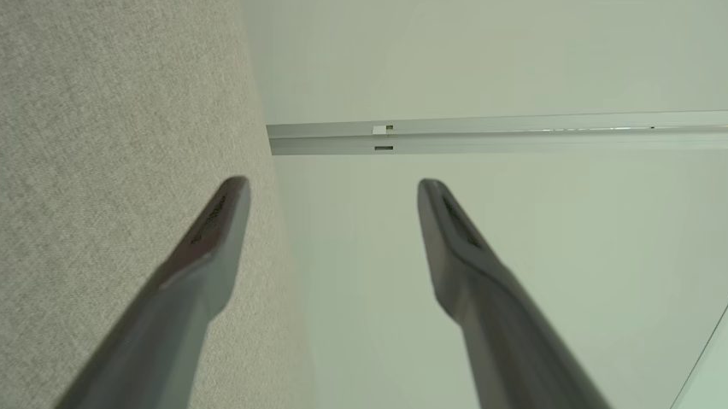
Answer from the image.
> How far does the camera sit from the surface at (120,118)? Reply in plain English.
Somewhere near 18.0 centimeters.
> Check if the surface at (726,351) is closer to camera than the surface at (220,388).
no
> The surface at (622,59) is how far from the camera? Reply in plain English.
The camera is 67.1 centimeters from the surface at (622,59).
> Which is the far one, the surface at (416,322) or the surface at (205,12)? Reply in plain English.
The surface at (416,322) is the farther one.
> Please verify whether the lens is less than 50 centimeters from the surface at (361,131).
no
